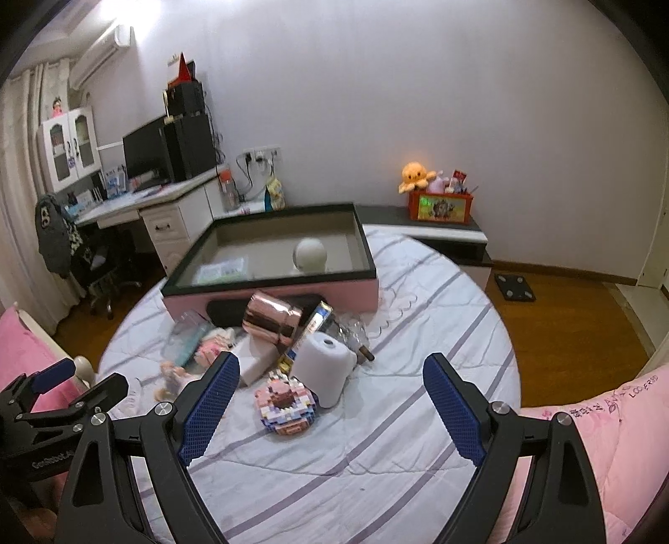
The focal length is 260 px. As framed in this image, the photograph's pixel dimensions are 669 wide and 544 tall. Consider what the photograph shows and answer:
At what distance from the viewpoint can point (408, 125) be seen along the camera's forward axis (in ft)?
3.703

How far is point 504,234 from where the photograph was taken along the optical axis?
53.73 inches

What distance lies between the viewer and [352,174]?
1.358 m

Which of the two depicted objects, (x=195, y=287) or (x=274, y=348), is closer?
(x=274, y=348)

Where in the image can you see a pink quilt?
[606,419]

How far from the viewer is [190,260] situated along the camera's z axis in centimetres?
37.1

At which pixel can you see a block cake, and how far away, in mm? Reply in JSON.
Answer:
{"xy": [287, 404], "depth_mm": 204}

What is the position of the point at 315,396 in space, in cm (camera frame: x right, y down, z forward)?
(-1.3, 9.6, 21.3)

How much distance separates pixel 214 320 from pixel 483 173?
1.524 m

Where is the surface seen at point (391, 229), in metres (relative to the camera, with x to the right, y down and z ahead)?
(0.292, -0.271, 1.177)

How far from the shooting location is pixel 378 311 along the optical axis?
0.311 metres

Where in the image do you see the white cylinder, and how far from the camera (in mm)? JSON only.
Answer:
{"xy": [324, 364], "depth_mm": 207}

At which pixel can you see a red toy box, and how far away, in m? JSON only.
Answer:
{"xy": [441, 207], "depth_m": 1.174}

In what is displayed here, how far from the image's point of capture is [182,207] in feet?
3.543

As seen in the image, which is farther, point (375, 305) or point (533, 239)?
point (533, 239)

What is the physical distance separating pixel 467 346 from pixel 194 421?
0.268 metres

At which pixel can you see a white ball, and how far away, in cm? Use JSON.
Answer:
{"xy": [310, 253], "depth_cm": 30.9}

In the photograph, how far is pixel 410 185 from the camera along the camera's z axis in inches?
45.97

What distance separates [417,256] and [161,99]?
1.955m

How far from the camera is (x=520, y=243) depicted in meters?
1.366

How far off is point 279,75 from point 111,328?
193.6 centimetres

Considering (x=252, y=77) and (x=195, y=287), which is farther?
(x=252, y=77)
